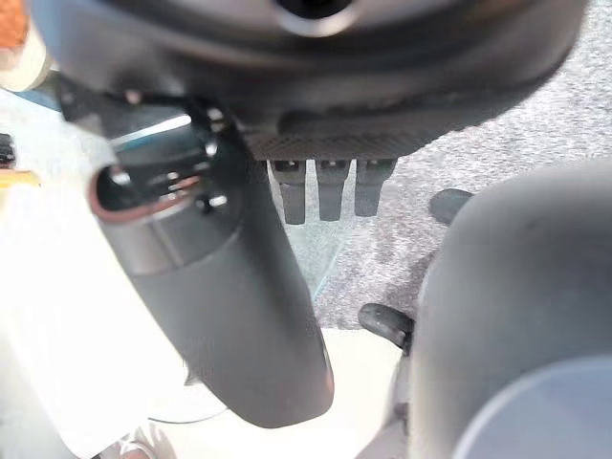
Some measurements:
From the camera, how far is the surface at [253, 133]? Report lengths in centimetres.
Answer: about 6.4 centimetres
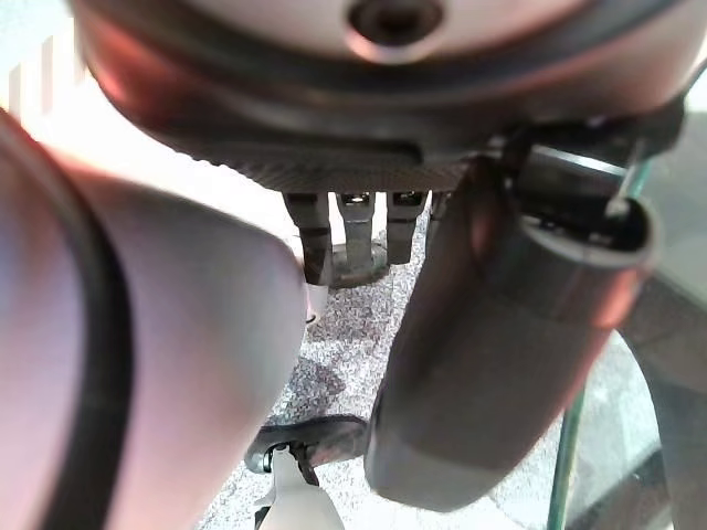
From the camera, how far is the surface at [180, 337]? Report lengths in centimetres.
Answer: about 7.5 centimetres
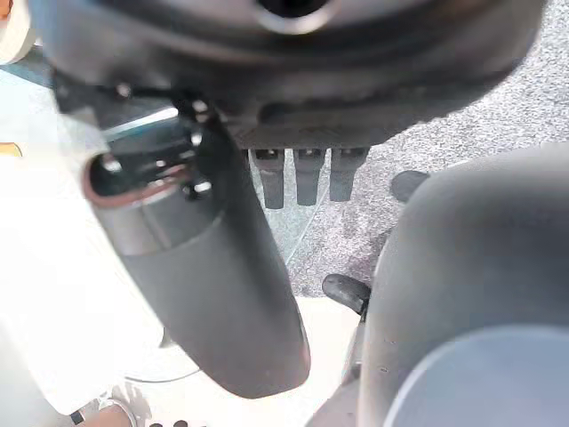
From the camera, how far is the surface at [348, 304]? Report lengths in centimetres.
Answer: about 60.6 centimetres
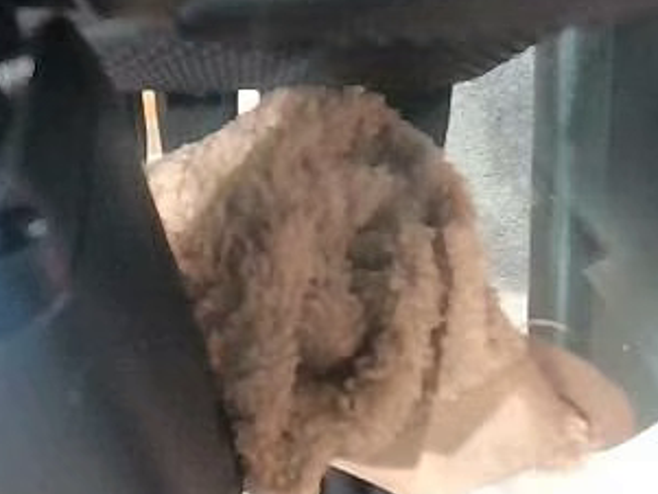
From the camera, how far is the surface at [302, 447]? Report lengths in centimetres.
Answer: about 8.7 centimetres
